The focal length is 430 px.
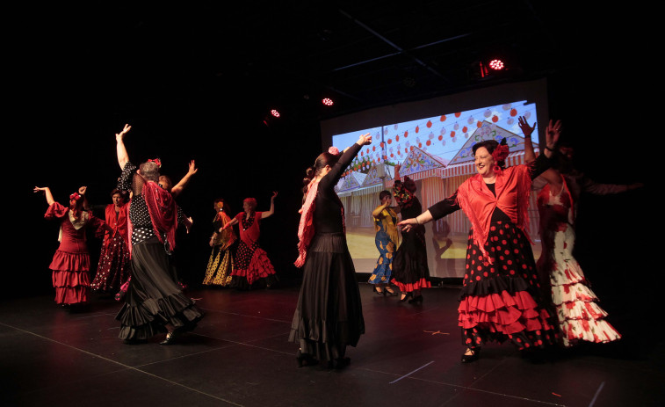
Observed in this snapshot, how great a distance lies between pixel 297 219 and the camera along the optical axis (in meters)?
9.98

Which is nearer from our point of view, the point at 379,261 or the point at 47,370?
the point at 47,370

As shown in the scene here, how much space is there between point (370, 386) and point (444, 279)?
17.7 feet

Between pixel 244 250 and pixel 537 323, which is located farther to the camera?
pixel 244 250

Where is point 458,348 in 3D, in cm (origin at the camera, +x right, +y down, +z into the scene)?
(100, 115, 344)

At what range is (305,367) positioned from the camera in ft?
10.1

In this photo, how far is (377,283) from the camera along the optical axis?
22.4 feet

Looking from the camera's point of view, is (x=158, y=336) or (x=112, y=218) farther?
(x=112, y=218)

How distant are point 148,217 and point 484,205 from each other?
9.23ft

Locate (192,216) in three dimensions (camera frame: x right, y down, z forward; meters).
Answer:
(-3.00, 0.28, 9.30)

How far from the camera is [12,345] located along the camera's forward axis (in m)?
3.93

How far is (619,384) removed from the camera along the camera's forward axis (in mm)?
2492

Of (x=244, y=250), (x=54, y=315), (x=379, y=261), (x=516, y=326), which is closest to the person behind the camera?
(x=516, y=326)

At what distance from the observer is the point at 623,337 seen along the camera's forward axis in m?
3.59

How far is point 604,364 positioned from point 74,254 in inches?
243

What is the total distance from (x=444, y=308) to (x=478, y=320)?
8.54ft

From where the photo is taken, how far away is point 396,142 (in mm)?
8180

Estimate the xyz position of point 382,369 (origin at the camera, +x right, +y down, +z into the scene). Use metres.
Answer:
(0.34, 1.13, 2.96)

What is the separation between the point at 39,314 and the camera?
224 inches

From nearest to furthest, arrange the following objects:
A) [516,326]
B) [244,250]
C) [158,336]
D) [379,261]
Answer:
[516,326] < [158,336] < [379,261] < [244,250]

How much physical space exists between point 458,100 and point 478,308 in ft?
17.7

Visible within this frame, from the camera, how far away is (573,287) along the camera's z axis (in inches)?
128

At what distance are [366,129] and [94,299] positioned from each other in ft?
18.9
